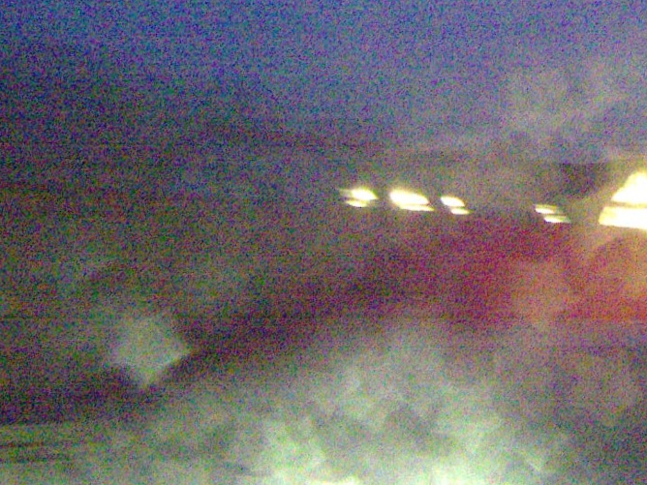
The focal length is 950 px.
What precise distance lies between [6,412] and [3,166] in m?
1.50

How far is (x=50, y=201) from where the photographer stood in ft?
21.2

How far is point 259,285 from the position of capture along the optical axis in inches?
276

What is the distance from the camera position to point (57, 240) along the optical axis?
6471 mm

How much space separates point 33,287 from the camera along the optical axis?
6.40 metres

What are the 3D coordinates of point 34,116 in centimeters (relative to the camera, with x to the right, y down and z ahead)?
(-179, -75, 634)

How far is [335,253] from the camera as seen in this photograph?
722cm

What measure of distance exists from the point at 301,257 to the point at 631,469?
4.36m

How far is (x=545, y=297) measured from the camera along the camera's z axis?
26.2ft

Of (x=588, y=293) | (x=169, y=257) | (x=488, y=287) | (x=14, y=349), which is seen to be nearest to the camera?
(x=14, y=349)

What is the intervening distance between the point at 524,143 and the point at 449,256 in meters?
37.0

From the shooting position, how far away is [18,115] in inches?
249

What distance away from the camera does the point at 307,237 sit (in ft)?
23.3

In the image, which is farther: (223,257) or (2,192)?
(223,257)

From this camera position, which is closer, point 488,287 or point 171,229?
point 171,229

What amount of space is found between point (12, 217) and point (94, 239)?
511mm

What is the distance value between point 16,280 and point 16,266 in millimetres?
85

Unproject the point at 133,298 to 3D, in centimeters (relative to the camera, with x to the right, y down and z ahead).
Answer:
(-127, 38, 665)

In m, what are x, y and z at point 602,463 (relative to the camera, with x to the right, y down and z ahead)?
(0.94, 0.71, 3.08)

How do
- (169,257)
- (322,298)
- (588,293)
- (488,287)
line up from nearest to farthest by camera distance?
(169,257) < (322,298) < (488,287) < (588,293)

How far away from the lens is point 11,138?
6.32m

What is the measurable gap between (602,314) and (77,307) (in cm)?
445

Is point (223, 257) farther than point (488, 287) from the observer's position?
No
